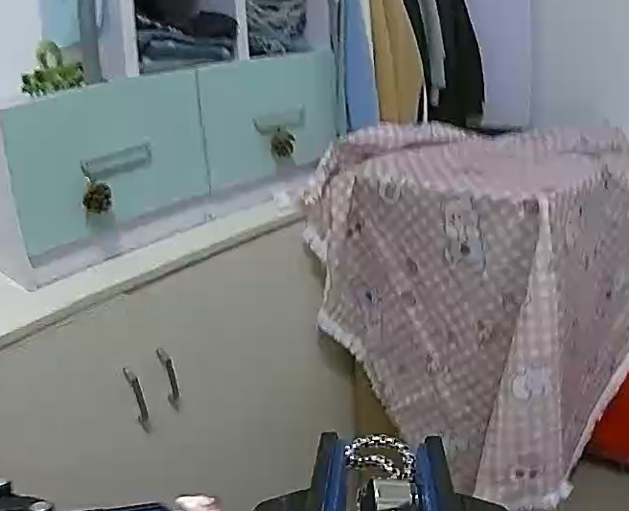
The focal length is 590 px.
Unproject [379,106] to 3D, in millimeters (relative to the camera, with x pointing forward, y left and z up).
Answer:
(1277, -138, 329)

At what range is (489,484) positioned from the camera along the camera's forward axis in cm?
96.1

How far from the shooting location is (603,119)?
4.679 feet

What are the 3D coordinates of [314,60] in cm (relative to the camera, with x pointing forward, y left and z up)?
(121.5, 0.5, 41.3)

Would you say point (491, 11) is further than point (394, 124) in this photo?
Yes

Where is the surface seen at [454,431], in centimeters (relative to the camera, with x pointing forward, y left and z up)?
(109.5, -26.9, -34.1)

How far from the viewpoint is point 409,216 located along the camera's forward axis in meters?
1.074

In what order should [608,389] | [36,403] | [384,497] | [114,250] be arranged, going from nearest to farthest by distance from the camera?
[384,497], [36,403], [114,250], [608,389]

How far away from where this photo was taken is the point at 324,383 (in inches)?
50.95

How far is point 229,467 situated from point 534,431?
0.593 meters

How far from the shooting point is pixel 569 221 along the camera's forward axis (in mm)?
948

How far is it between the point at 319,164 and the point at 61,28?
0.622 meters

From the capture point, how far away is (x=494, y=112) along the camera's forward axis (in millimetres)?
1549

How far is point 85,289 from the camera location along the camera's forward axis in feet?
2.844

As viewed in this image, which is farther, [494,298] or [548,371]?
[494,298]

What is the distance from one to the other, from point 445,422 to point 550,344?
1.002 feet

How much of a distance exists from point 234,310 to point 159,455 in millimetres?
295

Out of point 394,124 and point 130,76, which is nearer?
point 130,76

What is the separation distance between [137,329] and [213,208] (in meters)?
0.296

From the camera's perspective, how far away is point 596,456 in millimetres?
1416

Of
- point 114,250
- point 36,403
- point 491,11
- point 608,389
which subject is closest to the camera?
point 36,403

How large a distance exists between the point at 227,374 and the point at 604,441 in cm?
95.1

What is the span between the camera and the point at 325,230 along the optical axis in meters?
1.161
